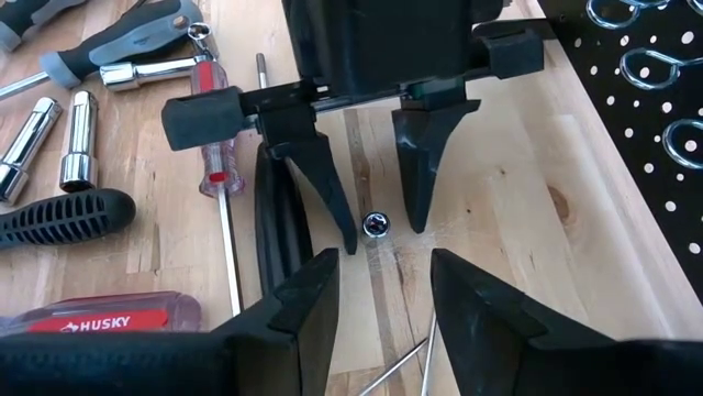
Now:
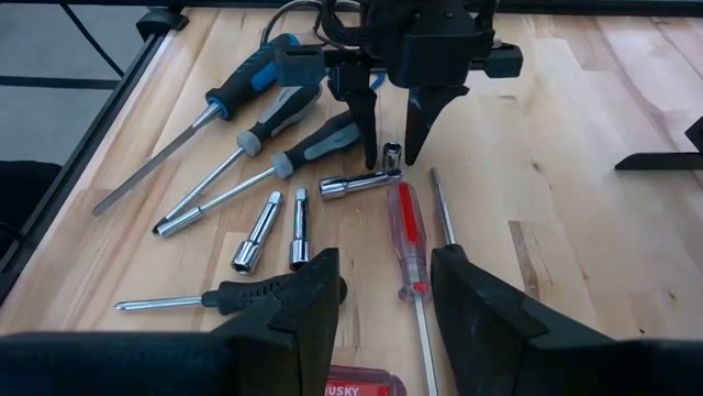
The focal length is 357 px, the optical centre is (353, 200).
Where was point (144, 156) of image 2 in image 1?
out of view
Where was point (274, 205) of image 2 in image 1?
[44, 115]
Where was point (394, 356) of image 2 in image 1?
[201, 274]
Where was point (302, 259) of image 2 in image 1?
[80, 177]
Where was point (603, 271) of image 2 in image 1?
hidden
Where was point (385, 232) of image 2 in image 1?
hidden
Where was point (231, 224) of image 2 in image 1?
out of view
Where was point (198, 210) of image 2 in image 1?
out of view
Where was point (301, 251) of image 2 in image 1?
[78, 167]
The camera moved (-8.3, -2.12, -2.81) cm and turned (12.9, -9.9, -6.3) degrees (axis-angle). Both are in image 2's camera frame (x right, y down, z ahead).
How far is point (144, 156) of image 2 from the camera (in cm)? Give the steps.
Match in image 1: out of view, so can't triangulate
Depth by eye ≈ 31.9 cm
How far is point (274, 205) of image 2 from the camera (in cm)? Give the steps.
Match in image 1: (44, 115)
Lens distortion: small
With the camera's turn undone = (44, 115) rotated by (-12.9, 9.9, 6.3) degrees = (152, 177)
Disparity in x = 152 - 274 = -122 px
Pixels from centre = 152 - 353 = -201 px
Depth = (focal length × move right - pixels from centre × move ahead) / disparity = (357 × (-8.3) - (-201) × (-2.81)) / (-122) = (-2963.1 - 564.81) / (-122) = -3527.91 / (-122) = 28.9 cm
